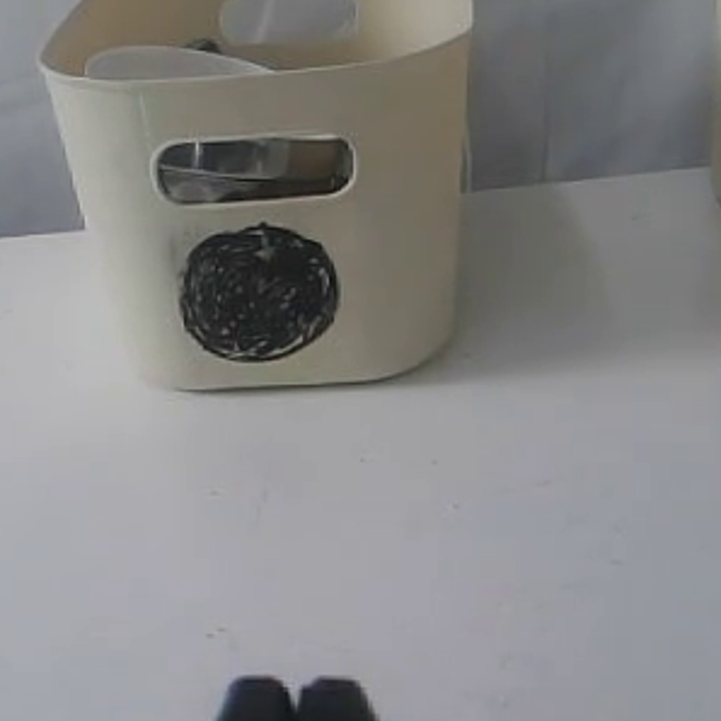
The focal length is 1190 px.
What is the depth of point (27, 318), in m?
0.62
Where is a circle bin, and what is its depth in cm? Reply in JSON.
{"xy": [279, 281], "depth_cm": 49.0}
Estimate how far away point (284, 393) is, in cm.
52.9
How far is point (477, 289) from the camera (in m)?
0.60
